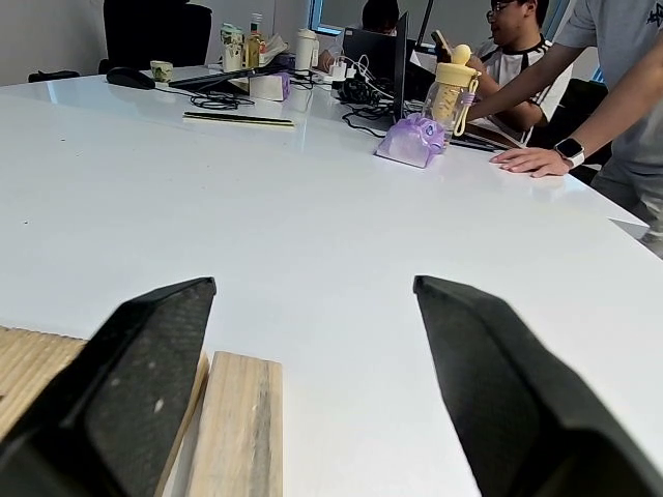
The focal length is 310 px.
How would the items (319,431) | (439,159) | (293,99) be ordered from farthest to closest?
(293,99), (439,159), (319,431)

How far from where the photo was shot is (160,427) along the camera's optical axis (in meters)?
0.068

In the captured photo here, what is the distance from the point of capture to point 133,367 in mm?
60

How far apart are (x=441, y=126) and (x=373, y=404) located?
55.5 centimetres

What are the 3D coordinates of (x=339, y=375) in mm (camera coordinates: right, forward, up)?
(8, 182, -63)

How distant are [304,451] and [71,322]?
15.0cm

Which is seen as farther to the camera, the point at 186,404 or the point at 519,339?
the point at 186,404

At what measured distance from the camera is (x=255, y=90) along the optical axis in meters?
0.815

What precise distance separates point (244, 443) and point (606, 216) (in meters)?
0.655

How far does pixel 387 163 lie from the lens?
0.555 m

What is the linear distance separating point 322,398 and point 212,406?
0.058 m

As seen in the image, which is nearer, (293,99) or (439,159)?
(439,159)

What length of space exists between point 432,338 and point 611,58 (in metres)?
1.153

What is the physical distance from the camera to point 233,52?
3.356 ft

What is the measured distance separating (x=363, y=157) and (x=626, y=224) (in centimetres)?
44.9

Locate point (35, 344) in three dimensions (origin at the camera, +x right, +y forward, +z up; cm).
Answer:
(-12.6, 13.6, -3.4)

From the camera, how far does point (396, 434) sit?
15.9 centimetres

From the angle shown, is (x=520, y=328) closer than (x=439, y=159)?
Yes

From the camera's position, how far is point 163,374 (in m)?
0.070

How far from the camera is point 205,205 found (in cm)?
31.5

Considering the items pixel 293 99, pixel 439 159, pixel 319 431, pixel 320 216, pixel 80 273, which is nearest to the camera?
pixel 319 431

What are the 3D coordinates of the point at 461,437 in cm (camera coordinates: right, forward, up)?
(3.2, 7.3, -4.0)

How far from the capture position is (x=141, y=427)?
0.062 m
